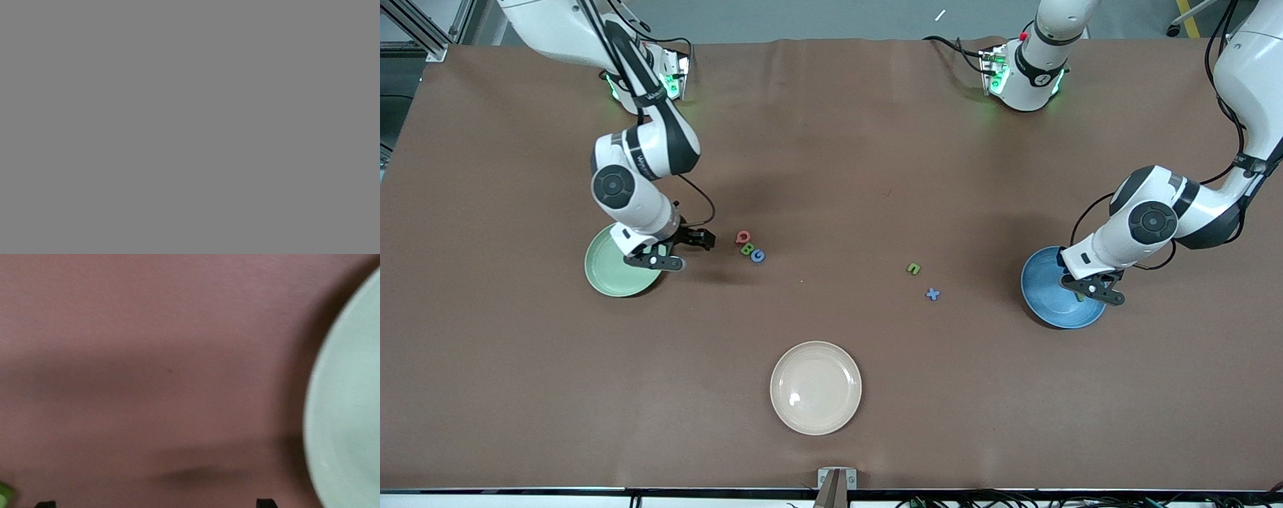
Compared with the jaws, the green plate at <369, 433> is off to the right.
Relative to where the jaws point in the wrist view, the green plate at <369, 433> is 2.6 centimeters up.
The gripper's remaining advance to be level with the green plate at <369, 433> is 3.2 centimeters.
